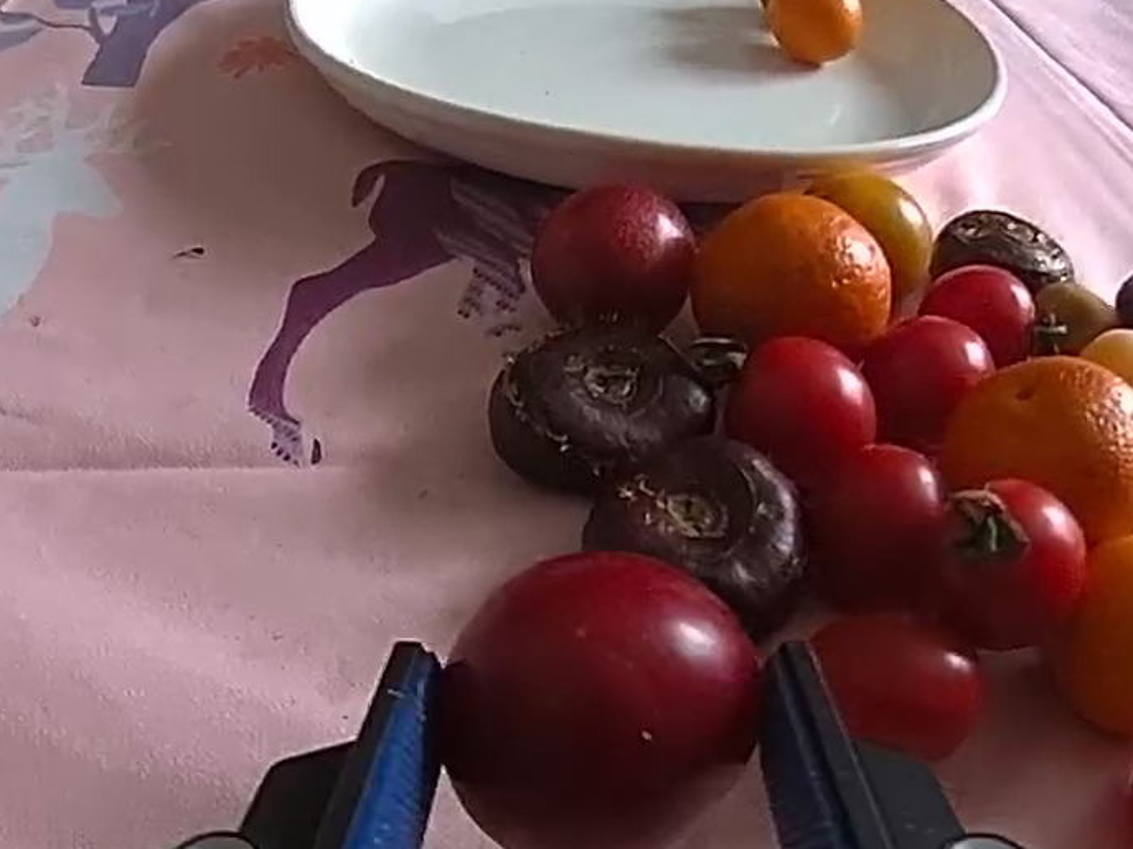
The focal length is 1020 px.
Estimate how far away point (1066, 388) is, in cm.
18.4
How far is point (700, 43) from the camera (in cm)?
37.8
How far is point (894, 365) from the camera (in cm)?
21.8
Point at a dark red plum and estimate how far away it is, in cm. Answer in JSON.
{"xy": [606, 711], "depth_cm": 10.5}
